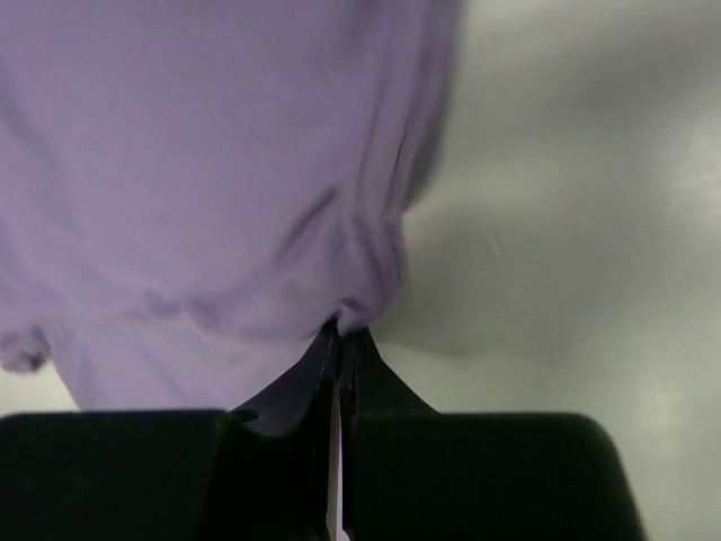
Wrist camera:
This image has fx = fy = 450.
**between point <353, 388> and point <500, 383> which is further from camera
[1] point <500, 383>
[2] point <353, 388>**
1

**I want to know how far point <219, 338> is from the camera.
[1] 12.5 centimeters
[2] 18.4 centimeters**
2

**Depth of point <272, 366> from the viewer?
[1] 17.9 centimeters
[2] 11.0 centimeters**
1

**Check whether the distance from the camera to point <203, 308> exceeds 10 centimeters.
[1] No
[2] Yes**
2

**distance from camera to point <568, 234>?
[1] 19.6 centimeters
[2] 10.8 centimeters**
2

